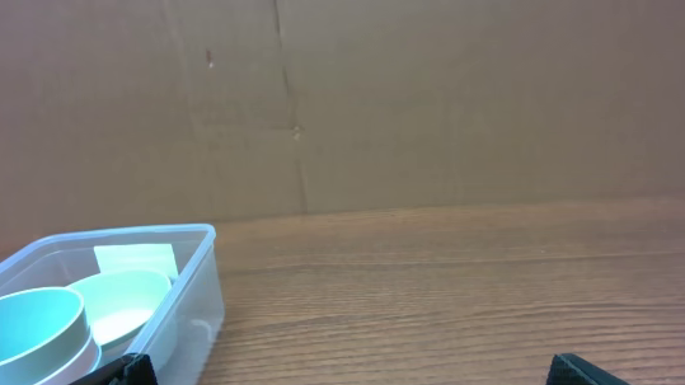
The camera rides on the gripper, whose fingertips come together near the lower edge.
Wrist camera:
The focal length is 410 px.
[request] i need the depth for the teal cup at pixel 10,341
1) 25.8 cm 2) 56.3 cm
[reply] 1
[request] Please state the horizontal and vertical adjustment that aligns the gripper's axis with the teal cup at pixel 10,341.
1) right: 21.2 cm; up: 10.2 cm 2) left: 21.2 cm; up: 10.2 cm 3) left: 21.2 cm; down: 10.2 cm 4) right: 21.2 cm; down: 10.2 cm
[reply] 3
